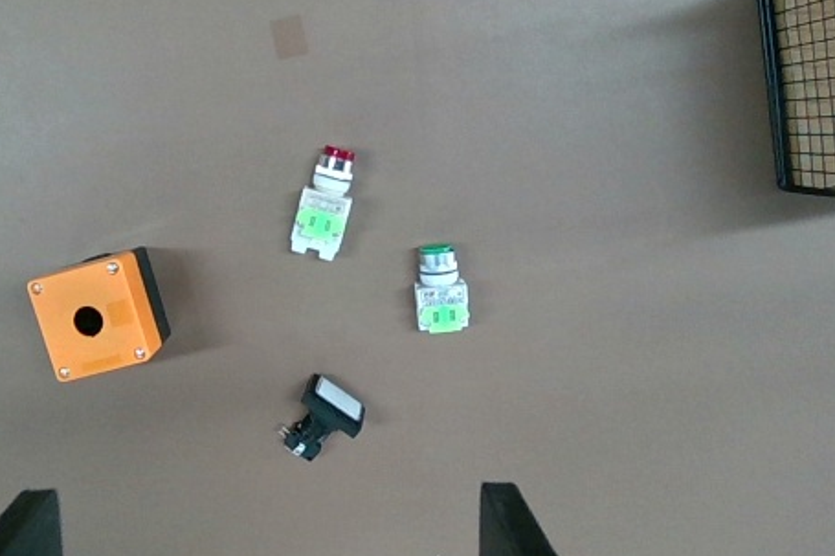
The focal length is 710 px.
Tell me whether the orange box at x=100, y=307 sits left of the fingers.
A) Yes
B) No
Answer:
A
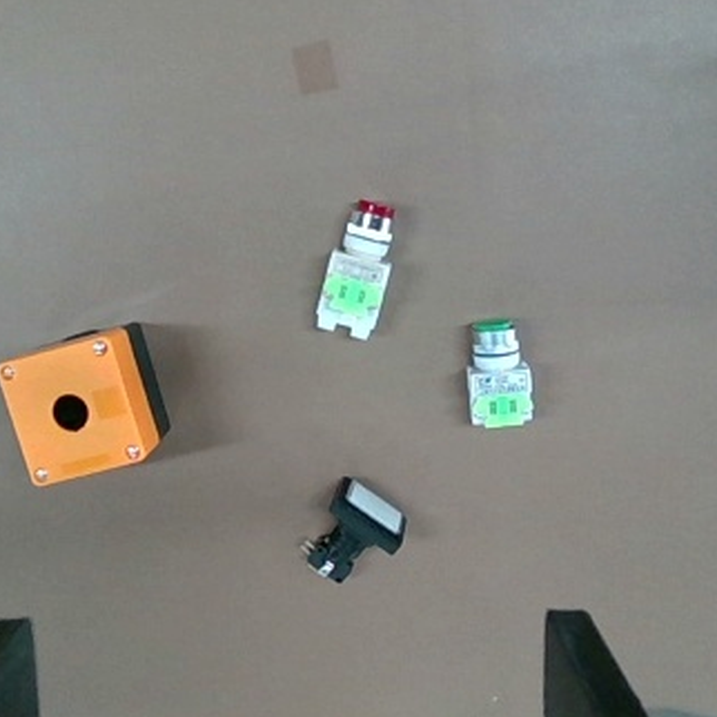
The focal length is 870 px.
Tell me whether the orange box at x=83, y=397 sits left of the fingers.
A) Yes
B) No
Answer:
A
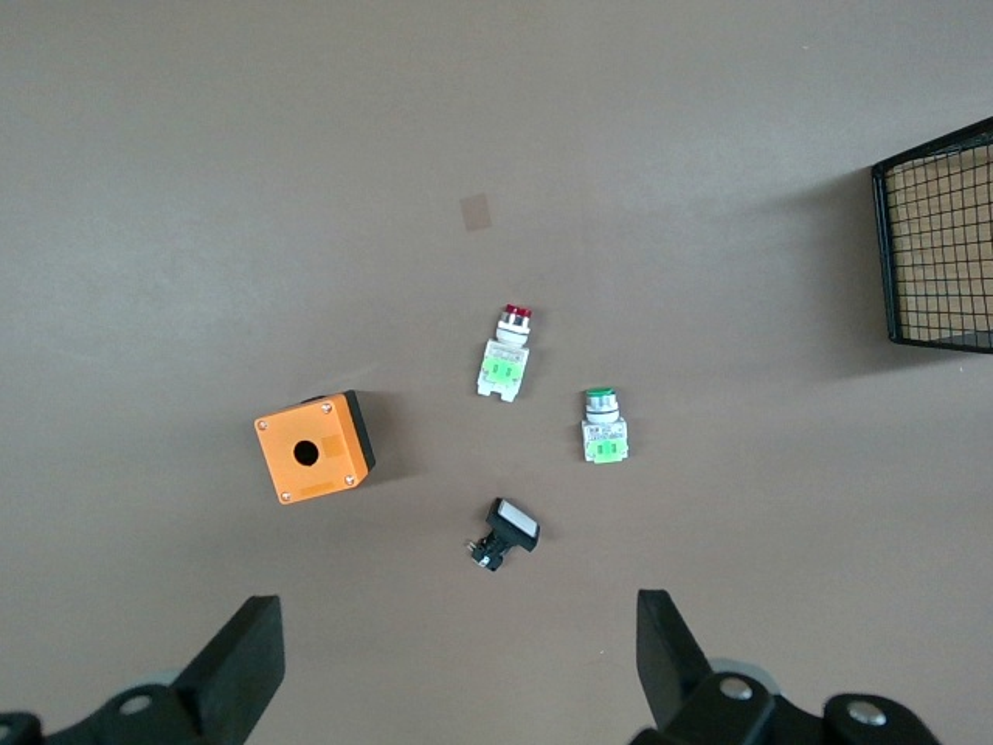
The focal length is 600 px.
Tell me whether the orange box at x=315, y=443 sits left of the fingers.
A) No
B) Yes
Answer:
B
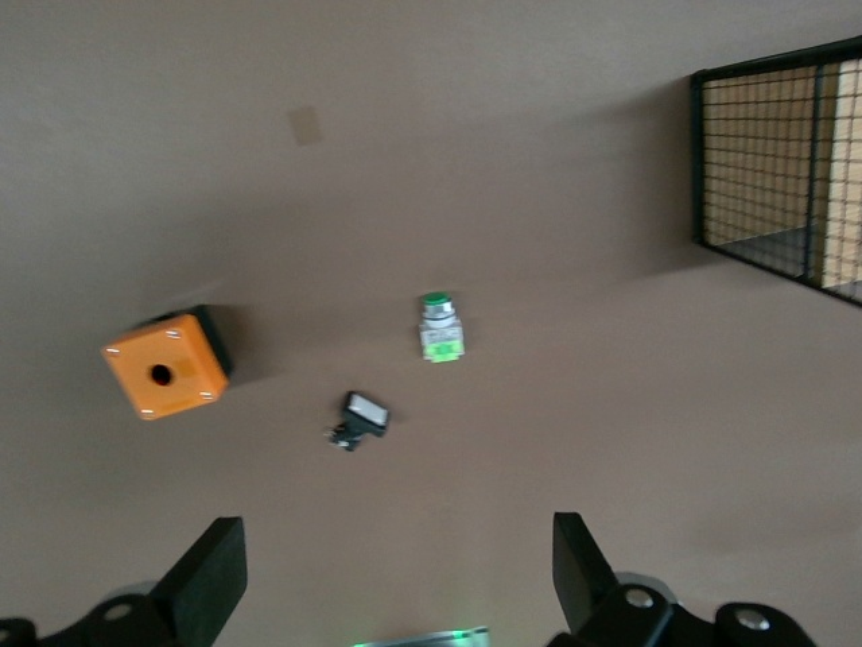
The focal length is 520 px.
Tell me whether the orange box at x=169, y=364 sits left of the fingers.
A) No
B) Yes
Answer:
B
